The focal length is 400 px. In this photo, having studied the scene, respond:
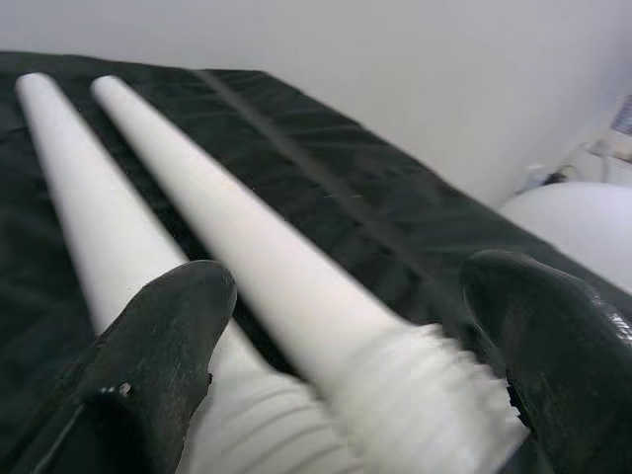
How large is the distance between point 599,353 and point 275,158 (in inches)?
9.18

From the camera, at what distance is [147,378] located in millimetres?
58

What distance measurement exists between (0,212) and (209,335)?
0.16m

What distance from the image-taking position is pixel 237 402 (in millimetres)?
88

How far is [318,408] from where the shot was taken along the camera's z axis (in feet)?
0.31

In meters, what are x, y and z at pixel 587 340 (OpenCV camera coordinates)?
(0.044, 0.018, 0.064)

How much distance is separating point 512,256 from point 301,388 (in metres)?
0.06

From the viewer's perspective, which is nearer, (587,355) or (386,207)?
(587,355)

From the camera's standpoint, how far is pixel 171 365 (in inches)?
2.56

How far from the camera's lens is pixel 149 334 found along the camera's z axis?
6.2 centimetres

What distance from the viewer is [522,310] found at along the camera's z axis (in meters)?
0.07

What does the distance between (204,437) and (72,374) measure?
36 millimetres

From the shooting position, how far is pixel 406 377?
9.6 cm

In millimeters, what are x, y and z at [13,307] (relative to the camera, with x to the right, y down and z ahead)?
(-105, 27, 138)

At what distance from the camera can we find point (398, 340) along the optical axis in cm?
10.7

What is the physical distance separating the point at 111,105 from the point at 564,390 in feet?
0.93

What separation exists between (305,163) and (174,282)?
20.7 centimetres

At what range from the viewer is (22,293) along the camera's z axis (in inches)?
5.65

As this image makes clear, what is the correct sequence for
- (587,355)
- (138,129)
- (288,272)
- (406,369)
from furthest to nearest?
(138,129) → (288,272) → (406,369) → (587,355)

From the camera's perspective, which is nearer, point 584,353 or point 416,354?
point 584,353

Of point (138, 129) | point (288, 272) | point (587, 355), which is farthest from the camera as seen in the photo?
point (138, 129)

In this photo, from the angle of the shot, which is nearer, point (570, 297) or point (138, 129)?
point (570, 297)

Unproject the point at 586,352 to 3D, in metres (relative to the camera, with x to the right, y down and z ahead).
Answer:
(0.043, 0.020, 0.063)
